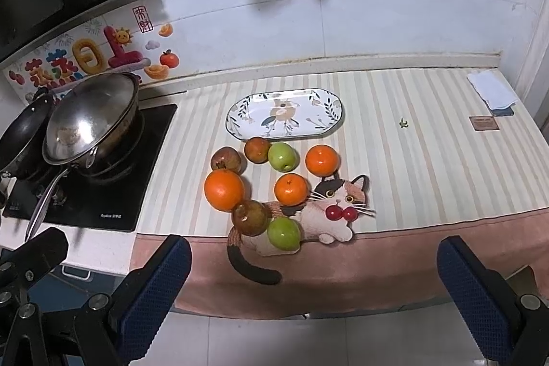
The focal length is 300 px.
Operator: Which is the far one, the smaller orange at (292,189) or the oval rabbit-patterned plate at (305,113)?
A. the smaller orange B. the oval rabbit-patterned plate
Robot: B
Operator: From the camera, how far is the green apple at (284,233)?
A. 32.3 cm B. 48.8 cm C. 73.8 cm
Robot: B
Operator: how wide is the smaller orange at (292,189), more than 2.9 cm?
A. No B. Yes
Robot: B
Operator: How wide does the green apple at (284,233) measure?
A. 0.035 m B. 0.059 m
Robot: B
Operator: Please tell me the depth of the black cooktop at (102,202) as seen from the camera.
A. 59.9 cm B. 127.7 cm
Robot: A
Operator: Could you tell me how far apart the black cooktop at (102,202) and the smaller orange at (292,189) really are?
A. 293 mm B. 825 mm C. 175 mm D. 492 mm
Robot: D
